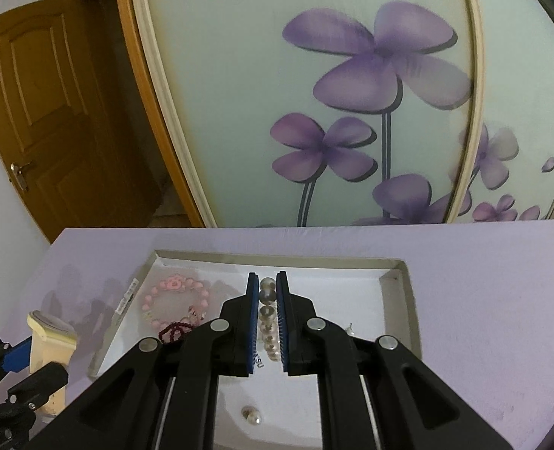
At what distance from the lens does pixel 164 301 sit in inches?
9.25

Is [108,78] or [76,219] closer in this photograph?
[76,219]

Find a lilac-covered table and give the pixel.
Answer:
(476, 278)

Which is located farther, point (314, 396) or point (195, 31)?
point (195, 31)

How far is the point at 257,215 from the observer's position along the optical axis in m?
0.740

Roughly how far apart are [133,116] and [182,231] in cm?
179.0

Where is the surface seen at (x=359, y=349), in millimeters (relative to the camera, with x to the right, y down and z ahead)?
(30, 45, 73)

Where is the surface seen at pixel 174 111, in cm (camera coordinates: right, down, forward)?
(-26.8, -29.9, 51.7)

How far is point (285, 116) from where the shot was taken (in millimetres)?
515

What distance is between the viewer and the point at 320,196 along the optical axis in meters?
0.659

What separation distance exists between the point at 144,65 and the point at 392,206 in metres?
0.796

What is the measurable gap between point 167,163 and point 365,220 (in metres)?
0.622

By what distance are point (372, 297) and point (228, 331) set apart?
178mm

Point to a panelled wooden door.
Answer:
[37, 127]

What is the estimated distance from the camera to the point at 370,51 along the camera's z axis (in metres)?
0.373

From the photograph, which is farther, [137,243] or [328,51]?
[328,51]

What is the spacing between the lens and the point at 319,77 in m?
0.438

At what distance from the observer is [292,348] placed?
70mm

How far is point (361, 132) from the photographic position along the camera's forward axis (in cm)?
51.2
